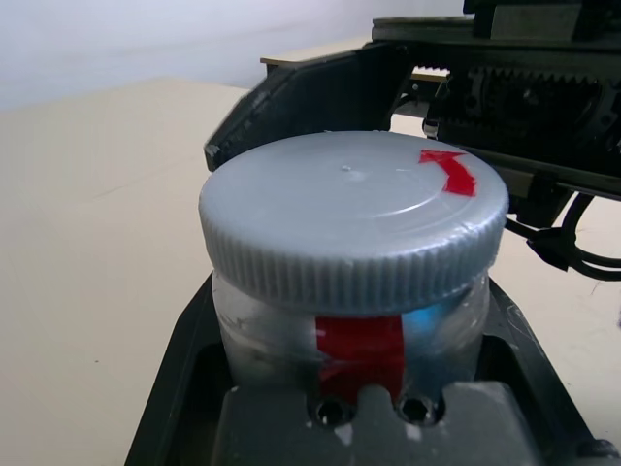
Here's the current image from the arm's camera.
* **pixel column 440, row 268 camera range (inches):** 2.4
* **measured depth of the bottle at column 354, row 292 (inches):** 2.4
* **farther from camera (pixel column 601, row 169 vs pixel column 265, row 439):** pixel column 601, row 169
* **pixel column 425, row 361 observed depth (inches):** 2.8
